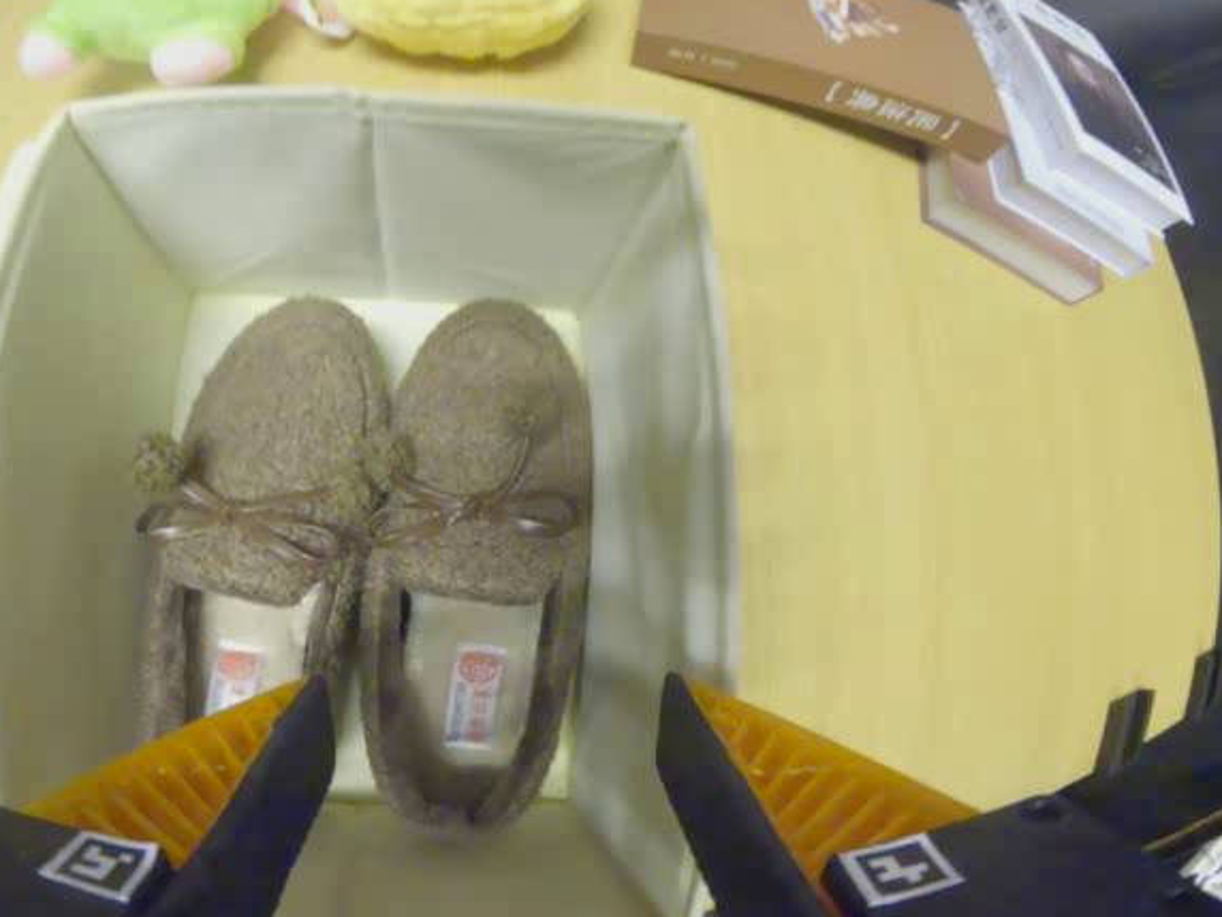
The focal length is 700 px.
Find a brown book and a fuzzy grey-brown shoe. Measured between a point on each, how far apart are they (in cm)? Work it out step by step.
Brown book: at (770, 24), depth ≈ 37.2 cm
Fuzzy grey-brown shoe: at (483, 552), depth ≈ 24.1 cm
Gap in the image plane ≈ 40.3 cm
Depth gap = 37.2 - 24.1 = 13.1 cm
Distance = √(gap in the image plane² + depth gap²) = √(40.3² + 13.1²) = 42.4 cm
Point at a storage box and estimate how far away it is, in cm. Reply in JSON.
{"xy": [199, 206], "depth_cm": 22.3}
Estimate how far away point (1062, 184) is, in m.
0.36
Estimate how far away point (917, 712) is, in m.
0.32
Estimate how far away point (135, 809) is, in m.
0.08
